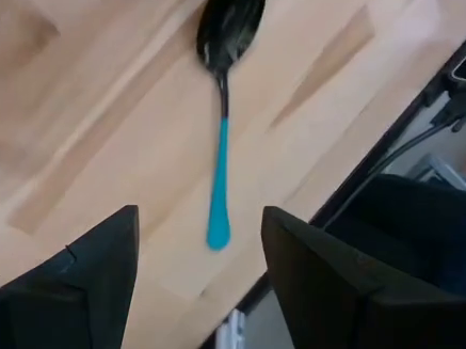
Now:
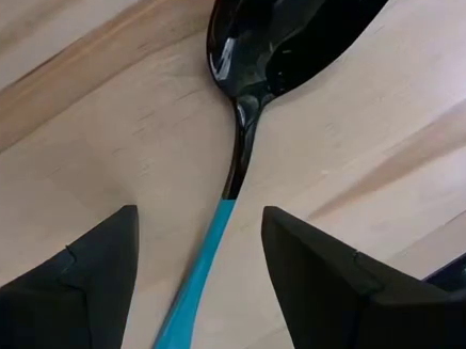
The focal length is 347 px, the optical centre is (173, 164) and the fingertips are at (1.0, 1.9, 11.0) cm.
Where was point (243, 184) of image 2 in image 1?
[229, 111]
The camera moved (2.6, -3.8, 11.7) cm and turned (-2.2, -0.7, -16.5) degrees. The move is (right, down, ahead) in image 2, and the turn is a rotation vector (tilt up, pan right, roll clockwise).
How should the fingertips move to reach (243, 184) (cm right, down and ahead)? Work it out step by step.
Same point in image 1: (229, 111)
Lens distortion: small
Corrected for the turn = (229, 111) rotated by (2.2, 0.7, 16.5) degrees = (248, 116)
Parallax in y = 116 - 184 = -68 px
Pixels from centre = 116 - 164 = -48 px
Depth = (focal length * move down - pixels from centre * move ahead) / parallax = (347 * (-3.8) - (-48) * 11.7) / (-68) = (-1318.6 - (-561.6)) / (-68) = -757 / (-68) = 11.1 cm
Right of the camera = (x - centre x) * depth / focal length = (243 - 173) * 11.1 / 347 = 2.2 cm
Down from the camera = (y - centre y) * depth / focal length = (184 - 164) * 11.1 / 347 = 0.6 cm
From the fingertips = (right, down, depth) - fingertips = (2.2, 0.6, 11.1) - (1.0, 1.9, 11.0) = (1.2, -1.3, 0.1) cm
Is that point where the fingertips would close? maybe
